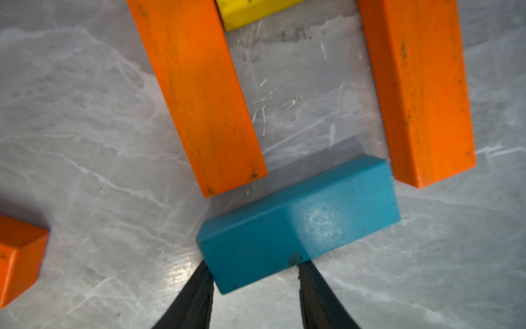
Input: how far left right up down to get on the blue block near 326,211
Answer in millimeters. Return JSON. Count right and down as positive.
Output: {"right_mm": 30, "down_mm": -32}
Input: camera view, up or down, to get the fingers pointed at the narrow yellow block near 240,11
Return JSON.
Output: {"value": "up"}
Input: Give the end-effector-frame move to the orange block near 411,29, all three parts. Answer in millimeters. Return JSON. Positive means right and down and forward.
Output: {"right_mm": 61, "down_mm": -99, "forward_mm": 26}
Input: Where does the narrow yellow block near 240,11 sit laterally compared with the fingertips? Answer in millimeters. Return JSON. Use signs: + is right.
Output: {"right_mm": -7}
Input: How far does the hand have to reach forward to get level with the narrow yellow block near 240,11? Answer in millimeters. Return JSON.
Output: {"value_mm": 24}
